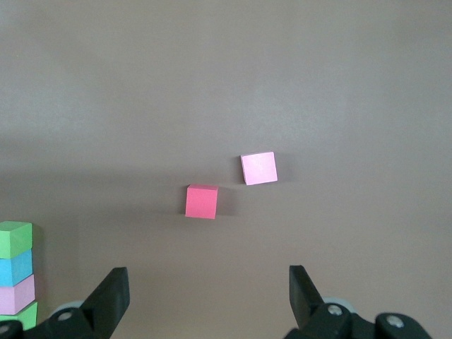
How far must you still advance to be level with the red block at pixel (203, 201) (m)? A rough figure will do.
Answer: 0.38 meters from the fingertips.
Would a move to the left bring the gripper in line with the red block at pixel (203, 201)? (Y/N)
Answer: Y.
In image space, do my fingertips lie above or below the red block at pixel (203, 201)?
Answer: In the picture, the fingertips are below the red block at pixel (203, 201).
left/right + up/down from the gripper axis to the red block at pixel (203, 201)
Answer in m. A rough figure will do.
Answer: Move the gripper 0.03 meters left and 0.05 meters down.
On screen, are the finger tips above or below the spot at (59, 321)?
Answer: In the camera image, the finger tips are above the spot at (59, 321).
